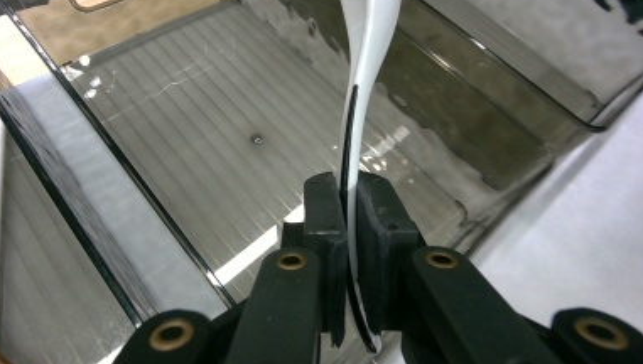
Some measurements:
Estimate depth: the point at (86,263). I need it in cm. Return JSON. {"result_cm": 19.0}
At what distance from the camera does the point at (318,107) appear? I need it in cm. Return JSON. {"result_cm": 25.9}
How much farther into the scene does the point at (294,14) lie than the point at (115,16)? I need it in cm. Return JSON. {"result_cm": 4.5}
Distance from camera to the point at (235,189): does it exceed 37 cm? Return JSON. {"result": false}
